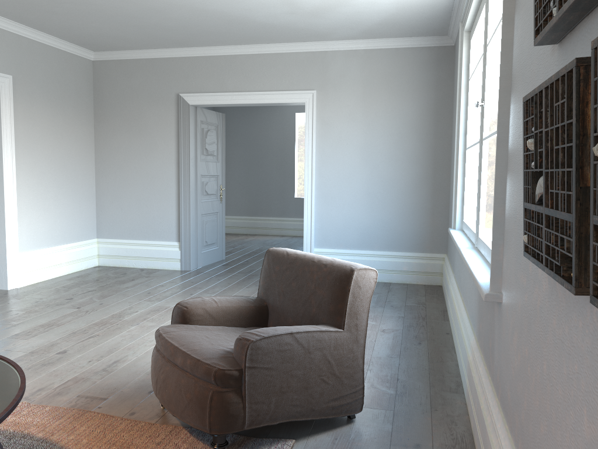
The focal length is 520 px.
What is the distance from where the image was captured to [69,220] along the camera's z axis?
631cm

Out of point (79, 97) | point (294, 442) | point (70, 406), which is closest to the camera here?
point (294, 442)

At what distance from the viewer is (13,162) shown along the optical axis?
536cm

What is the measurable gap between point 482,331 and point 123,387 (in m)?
2.01

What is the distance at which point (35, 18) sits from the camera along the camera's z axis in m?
5.14

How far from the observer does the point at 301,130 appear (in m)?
12.6

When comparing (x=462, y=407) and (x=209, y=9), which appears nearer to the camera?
(x=462, y=407)

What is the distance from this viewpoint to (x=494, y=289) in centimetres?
207

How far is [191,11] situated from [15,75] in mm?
2061

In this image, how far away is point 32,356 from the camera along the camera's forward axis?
3453 mm

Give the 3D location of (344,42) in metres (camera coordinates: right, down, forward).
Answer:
(0.51, -2.02, 5.85)

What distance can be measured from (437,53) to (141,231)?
4.19 m

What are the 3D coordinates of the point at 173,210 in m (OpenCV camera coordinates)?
(-1.60, -0.13, 6.57)

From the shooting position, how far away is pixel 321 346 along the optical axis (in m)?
2.38

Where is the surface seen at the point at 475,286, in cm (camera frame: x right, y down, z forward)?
(101, 38, 298)

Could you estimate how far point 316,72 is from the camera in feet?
19.7

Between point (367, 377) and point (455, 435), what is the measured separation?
776 mm

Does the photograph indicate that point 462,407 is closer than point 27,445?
No

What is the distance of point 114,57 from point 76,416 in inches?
202

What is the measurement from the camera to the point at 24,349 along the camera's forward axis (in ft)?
11.8

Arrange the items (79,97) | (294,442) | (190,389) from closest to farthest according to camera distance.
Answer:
(190,389) < (294,442) < (79,97)

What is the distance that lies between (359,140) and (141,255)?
3143mm

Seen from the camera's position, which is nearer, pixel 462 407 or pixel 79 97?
pixel 462 407
